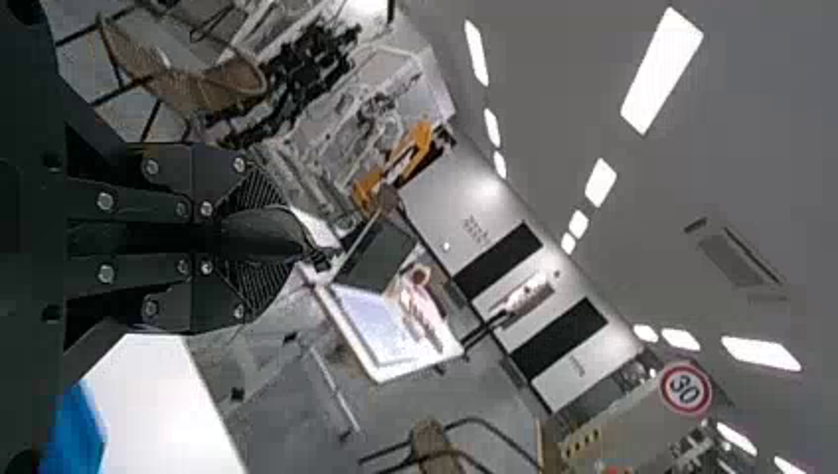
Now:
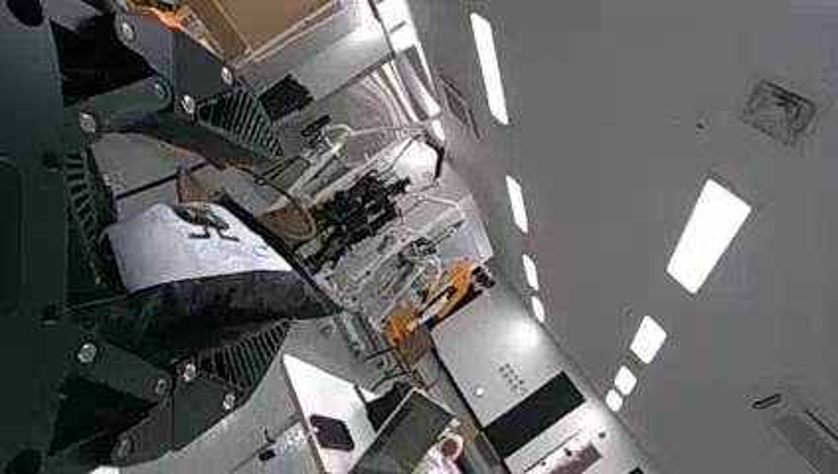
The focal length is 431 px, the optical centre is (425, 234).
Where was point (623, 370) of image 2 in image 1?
[577, 214]
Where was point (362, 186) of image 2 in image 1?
[310, 37]
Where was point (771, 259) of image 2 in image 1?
[716, 91]
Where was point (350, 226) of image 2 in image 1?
[303, 81]
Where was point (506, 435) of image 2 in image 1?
[473, 282]
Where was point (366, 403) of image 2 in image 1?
[340, 240]
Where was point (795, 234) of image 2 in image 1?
[740, 62]
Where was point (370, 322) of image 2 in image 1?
[336, 186]
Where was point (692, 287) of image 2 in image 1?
[643, 128]
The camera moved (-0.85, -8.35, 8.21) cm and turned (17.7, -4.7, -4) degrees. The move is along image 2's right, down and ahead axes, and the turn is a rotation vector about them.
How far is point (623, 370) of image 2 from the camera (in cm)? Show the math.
Match in image 1: (577, 214)
Lens distortion: small
With the camera's turn undone = (577, 214) rotated by (-17.7, 4.7, 4) degrees = (621, 365)
Parallax in y = 365 - 370 = -5 px, too small to triangulate
Estimated depth ≈ 640.7 cm
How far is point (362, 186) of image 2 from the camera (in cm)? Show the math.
Match in image 1: (310, 37)
Lens distortion: small
With the camera's turn undone = (310, 37) rotated by (-17.7, 4.7, 4) degrees = (364, 179)
Parallax in y = 179 - 186 = -7 px, too small to triangulate
Estimated depth ≈ 327.6 cm
